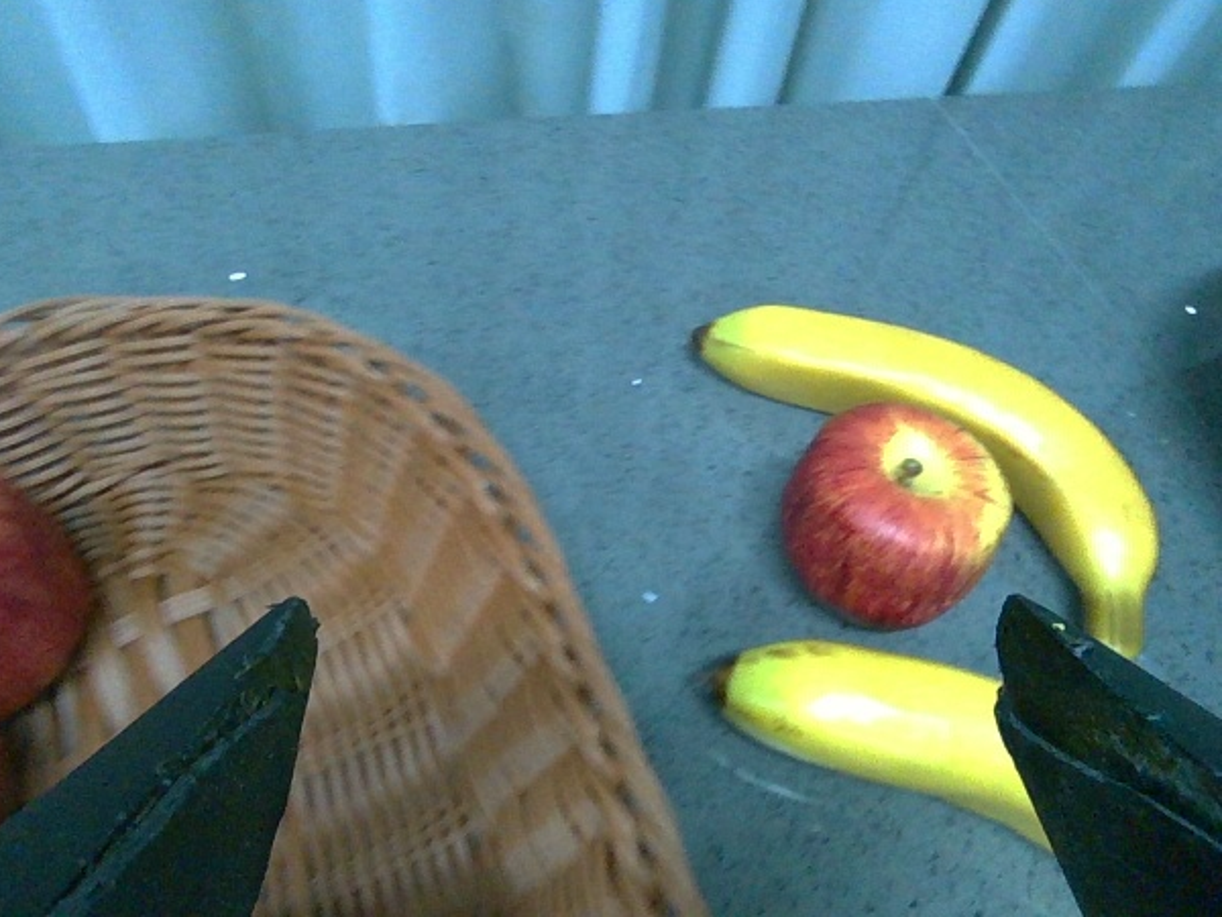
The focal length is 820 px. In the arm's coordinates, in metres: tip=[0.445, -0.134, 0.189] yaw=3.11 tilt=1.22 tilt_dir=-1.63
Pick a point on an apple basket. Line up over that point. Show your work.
Apple basket: at (237, 457)
Going straight down, the gripper lands at: (560, 845)
Offset right in the image ≈ -0.110 m
Offset up in the image ≈ 0.124 m
Image right, in the arm's axes = (cos(yaw), sin(yaw)) = (cos(3.11), sin(3.11)) = (-1.000, 0.032)
Image up, in the arm's axes = (-sin(yaw), cos(yaw)) = (-0.032, -1.000)
Move = offset right × image right + offset up × image up = -0.110 × (-1.000, 0.032) + 0.124 × (-0.032, -1.000) = (0.106, -0.128) m
New position = tip + move = (0.445, -0.134) + (0.106, -0.128) = (0.551, -0.262) m
Length of the move = √(0.106² + (-0.128)²) = 0.166 m
Lined up to begin with (within 0.02 m)? 0.166 ≥ 0.02, so no
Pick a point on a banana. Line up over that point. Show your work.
Banana: at (884, 718)
Going straight down, the gripper lands at: (560, 845)
Offset right in the image ≈ 0.094 m
Offset up in the image ≈ 0.039 m
Image right, in the arm's axes = (cos(yaw), sin(yaw)) = (cos(3.11), sin(3.11)) = (-1.000, 0.032)
Image up, in the arm's axes = (-sin(yaw), cos(yaw)) = (-0.032, -1.000)
Move = offset right × image right + offset up × image up = 0.094 × (-1.000, 0.032) + 0.039 × (-0.032, -1.000) = (-0.095, -0.036) m
New position = tip + move = (0.445, -0.134) + (-0.095, -0.036) = (0.350, -0.170) m
Length of the move = √((-0.095)² + (-0.036)²) = 0.102 m
Lined up to begin with (within 0.02 m)? 0.102 ≥ 0.02, so no
